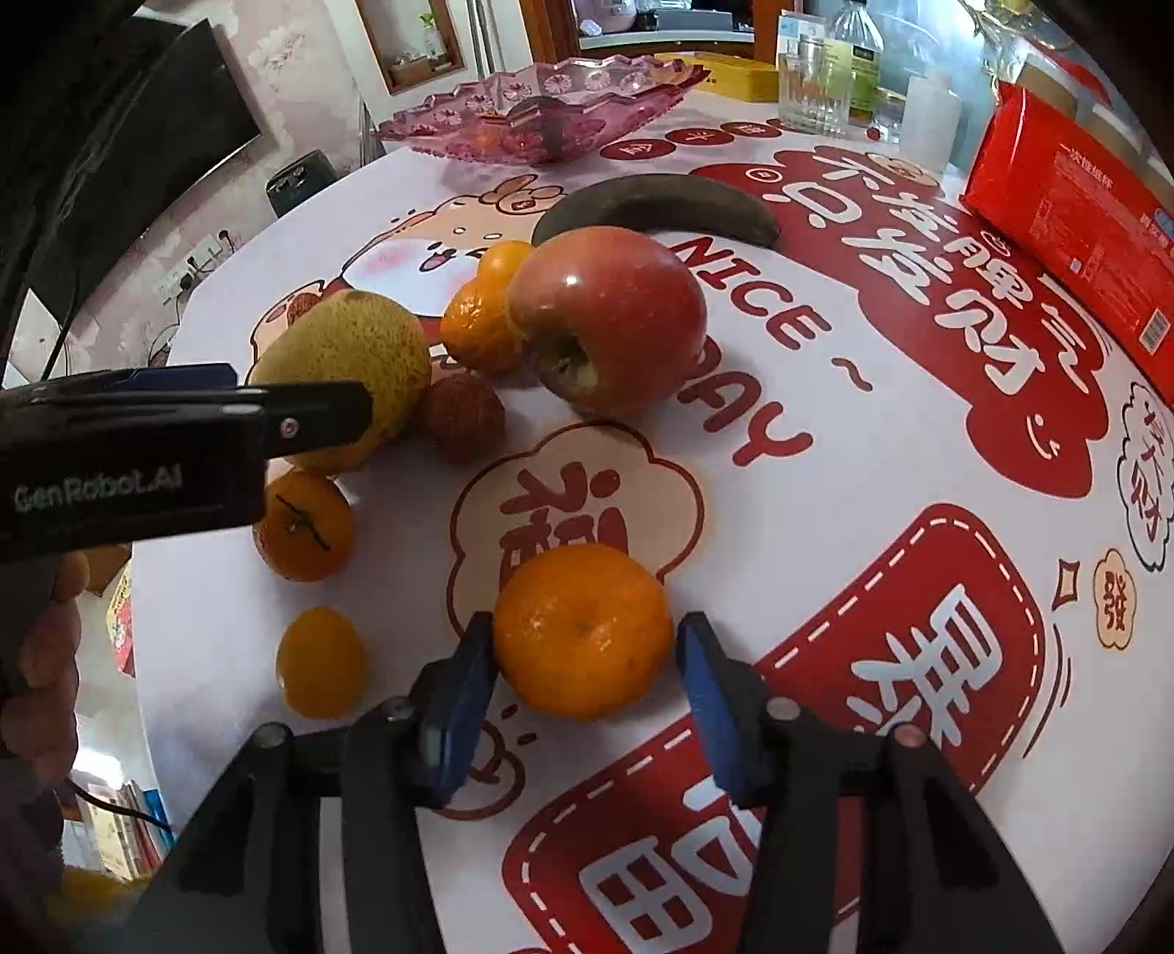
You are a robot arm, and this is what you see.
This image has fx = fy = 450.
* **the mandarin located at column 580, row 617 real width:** 4.4 centimetres
